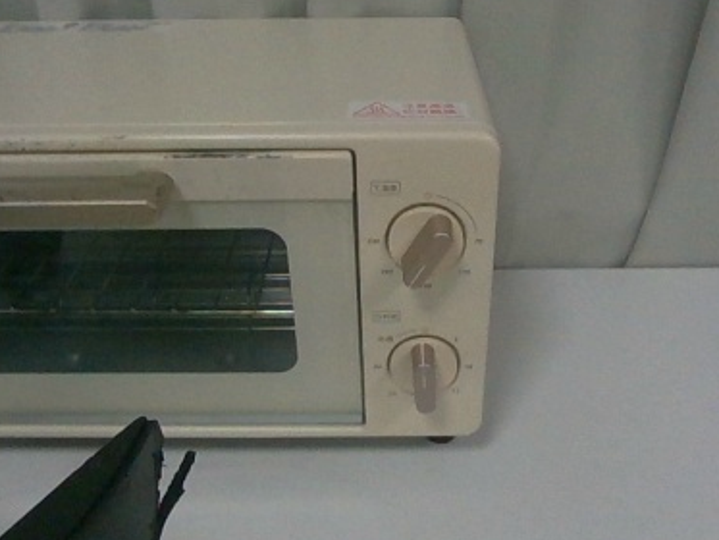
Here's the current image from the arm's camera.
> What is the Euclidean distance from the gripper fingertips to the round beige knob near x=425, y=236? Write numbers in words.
Twenty-five centimetres
